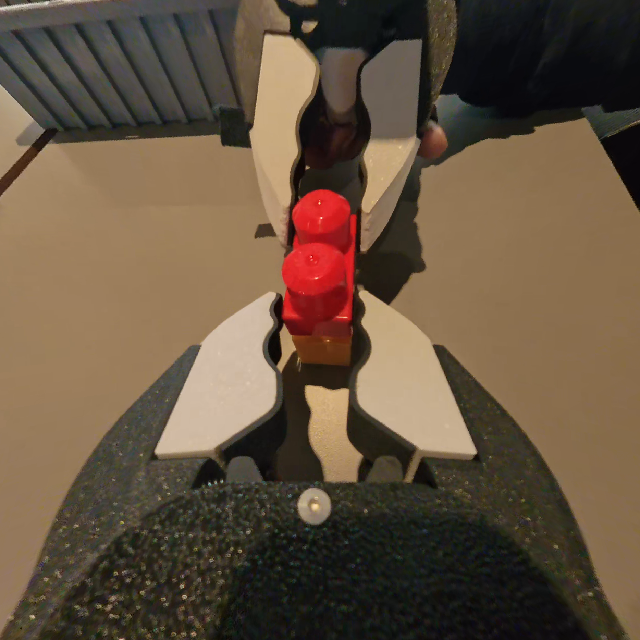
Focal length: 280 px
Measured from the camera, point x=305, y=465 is 6 inches away.
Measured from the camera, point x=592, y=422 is 6 inches away.
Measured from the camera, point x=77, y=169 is 12 inches away.
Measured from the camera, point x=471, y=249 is 8 inches away.
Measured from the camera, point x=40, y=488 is 6 inches away.
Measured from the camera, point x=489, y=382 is 6 inches away.
